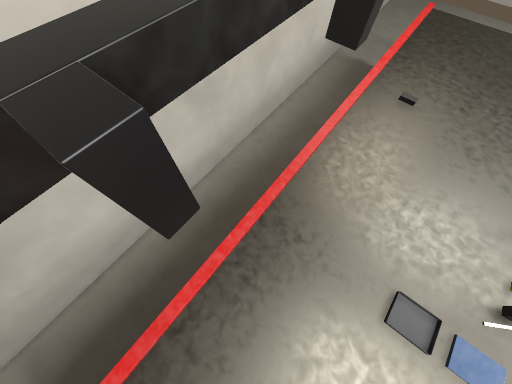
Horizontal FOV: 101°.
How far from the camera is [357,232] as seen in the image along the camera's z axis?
1270 millimetres

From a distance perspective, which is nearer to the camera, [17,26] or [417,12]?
[17,26]

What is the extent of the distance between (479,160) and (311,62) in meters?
2.458

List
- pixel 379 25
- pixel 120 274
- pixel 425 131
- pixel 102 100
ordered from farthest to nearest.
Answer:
1. pixel 379 25
2. pixel 120 274
3. pixel 425 131
4. pixel 102 100

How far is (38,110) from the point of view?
140 mm

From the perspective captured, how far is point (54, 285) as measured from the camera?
1.647m

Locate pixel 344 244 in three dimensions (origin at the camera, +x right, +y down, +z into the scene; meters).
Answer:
(0.515, 0.306, 1.236)

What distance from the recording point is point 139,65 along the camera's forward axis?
0.204 m

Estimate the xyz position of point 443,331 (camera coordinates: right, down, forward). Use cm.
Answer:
(92.8, 69.0, 105.1)

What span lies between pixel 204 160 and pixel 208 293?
154.0 cm

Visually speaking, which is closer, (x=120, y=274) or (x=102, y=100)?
(x=102, y=100)

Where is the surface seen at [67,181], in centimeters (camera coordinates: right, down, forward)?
(-112.9, -6.3, 127.2)

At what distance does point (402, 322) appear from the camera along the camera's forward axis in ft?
3.489

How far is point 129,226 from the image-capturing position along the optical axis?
6.428 ft

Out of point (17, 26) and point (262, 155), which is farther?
point (262, 155)

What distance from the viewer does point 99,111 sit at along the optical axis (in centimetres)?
14.1

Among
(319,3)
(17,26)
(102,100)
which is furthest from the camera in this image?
(319,3)

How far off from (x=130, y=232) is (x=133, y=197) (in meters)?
2.168

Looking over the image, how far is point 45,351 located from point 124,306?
0.645m

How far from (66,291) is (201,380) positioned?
5.213ft

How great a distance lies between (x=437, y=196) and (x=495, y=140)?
78.8 cm

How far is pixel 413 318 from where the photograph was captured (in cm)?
107.2

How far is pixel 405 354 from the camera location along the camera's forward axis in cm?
100.7
